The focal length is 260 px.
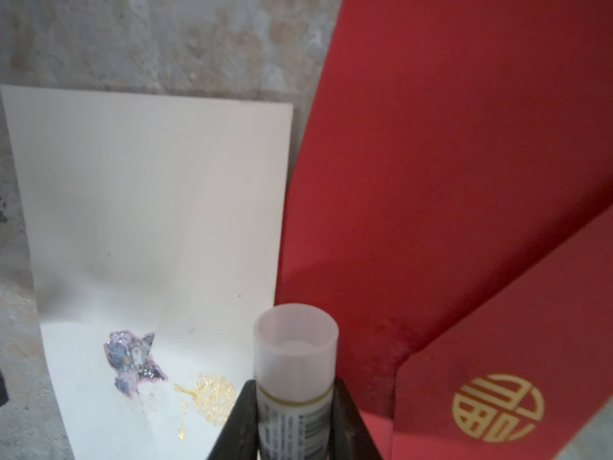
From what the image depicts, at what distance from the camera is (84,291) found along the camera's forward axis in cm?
10.5

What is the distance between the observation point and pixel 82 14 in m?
0.083

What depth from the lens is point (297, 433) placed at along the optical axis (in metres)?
0.071

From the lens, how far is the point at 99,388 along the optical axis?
115mm

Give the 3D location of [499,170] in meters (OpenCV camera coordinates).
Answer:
(0.050, -0.014, 0.073)

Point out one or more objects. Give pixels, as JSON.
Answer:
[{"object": "glue stick", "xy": [295, 346]}]

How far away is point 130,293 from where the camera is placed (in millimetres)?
100

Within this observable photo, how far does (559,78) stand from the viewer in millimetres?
68

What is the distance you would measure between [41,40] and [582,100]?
0.161 meters

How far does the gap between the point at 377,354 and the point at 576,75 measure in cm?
8.5

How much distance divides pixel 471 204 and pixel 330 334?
0.170 ft

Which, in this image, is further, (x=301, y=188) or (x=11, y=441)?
(x=11, y=441)

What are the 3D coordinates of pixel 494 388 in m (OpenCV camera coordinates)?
(0.059, 0.047, 0.083)

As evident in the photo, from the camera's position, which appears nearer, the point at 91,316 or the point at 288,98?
the point at 288,98

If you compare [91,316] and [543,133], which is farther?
[91,316]

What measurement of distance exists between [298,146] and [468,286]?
0.211 ft

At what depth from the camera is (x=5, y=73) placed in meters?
0.091

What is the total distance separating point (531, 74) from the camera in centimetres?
6.9
